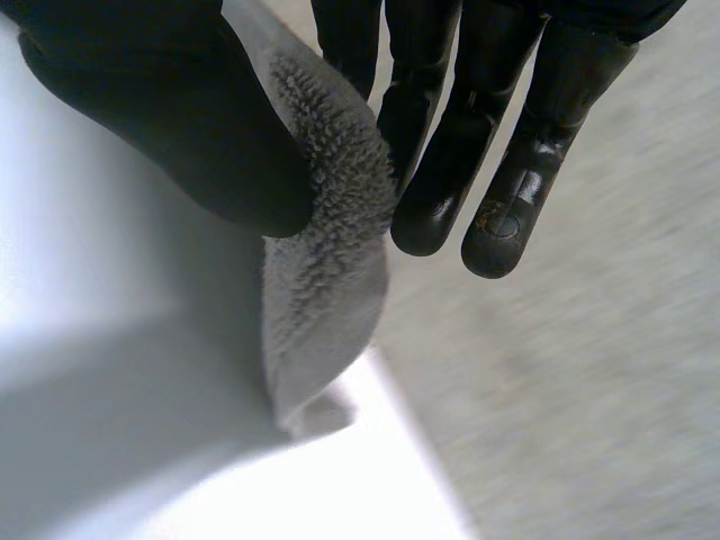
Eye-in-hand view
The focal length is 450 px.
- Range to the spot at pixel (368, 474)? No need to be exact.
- 43 centimeters
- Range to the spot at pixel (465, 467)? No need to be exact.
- 55 centimeters
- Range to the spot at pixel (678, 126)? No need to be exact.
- 47 centimeters
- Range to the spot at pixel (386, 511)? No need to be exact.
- 43 centimeters
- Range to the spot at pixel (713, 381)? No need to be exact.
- 46 centimeters
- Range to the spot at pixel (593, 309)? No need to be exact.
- 50 centimeters
